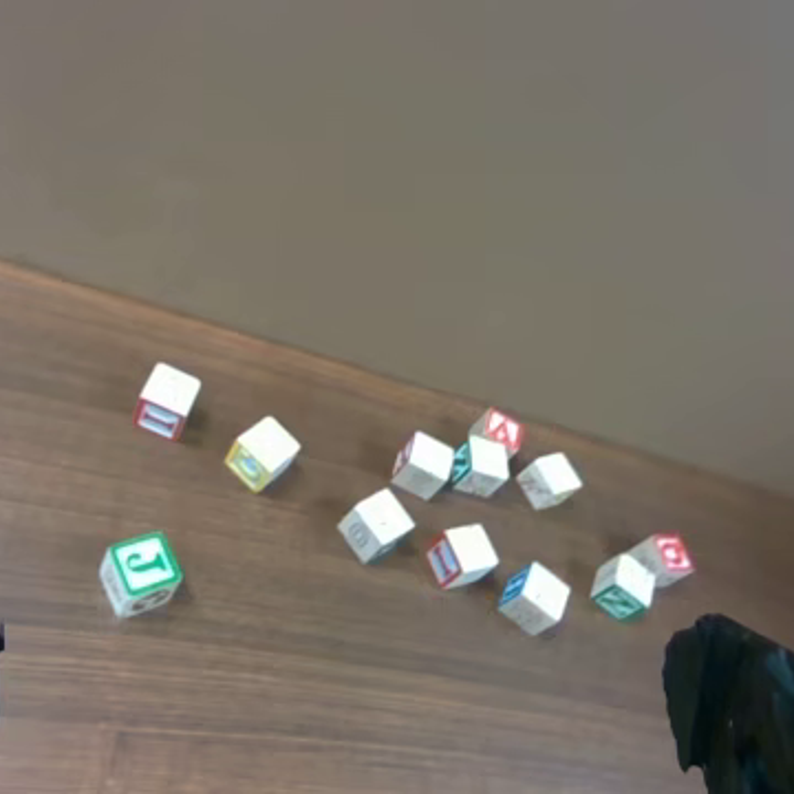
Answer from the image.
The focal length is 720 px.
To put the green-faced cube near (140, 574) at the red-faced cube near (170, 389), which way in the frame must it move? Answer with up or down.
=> up
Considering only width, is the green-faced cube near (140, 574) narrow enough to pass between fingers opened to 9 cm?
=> yes
